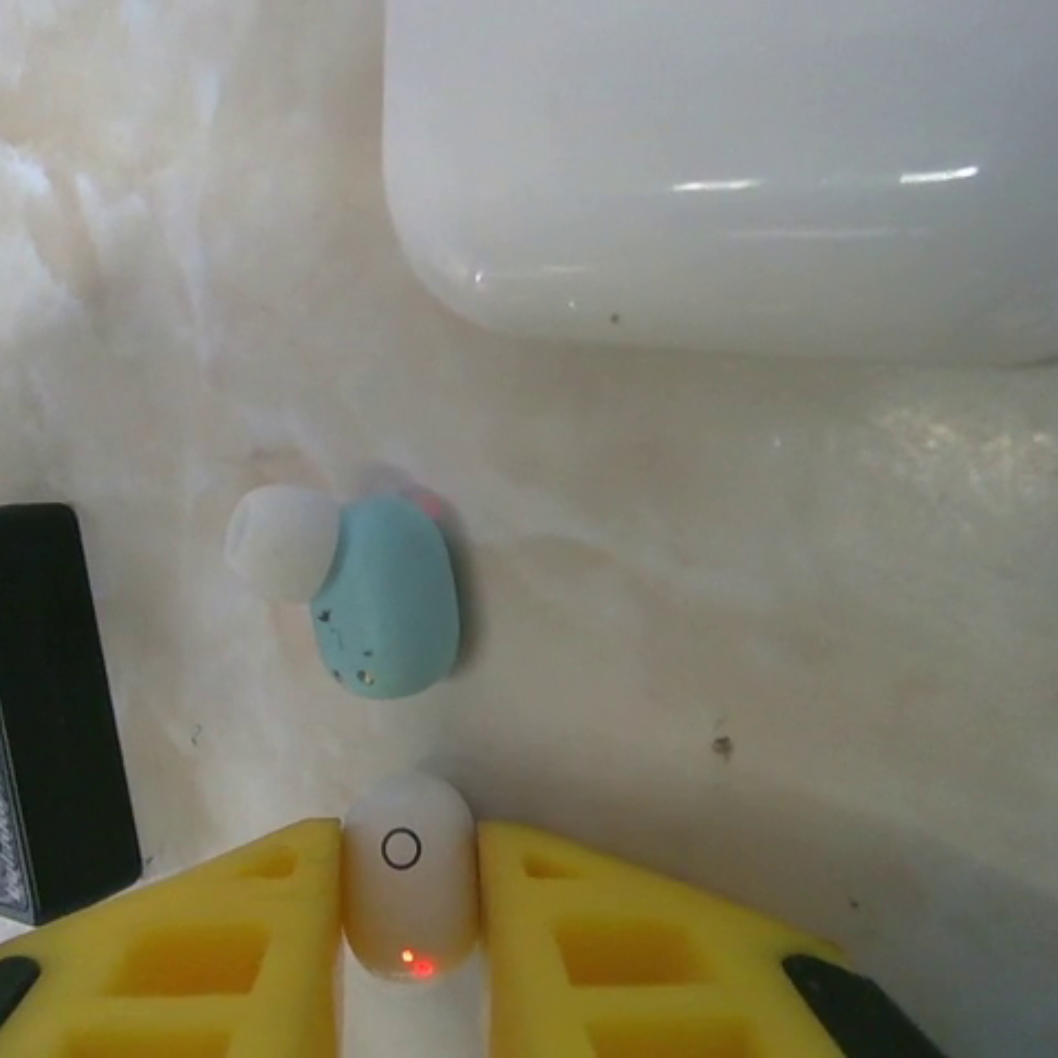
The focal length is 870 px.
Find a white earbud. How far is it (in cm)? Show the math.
Pixel: (281, 541)
Opposite edges: (270, 598), (292, 485)
Span in the image = sqrt((292 - 270)^2 + (598 - 485)^2) = 115 px
Real span: about 1.1 cm
Distance = focal length * real span / span in the image = 870 * 1.1 / 115 = 8.3 cm
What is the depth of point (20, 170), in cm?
14.8
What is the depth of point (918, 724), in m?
0.066
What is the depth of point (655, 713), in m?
0.081
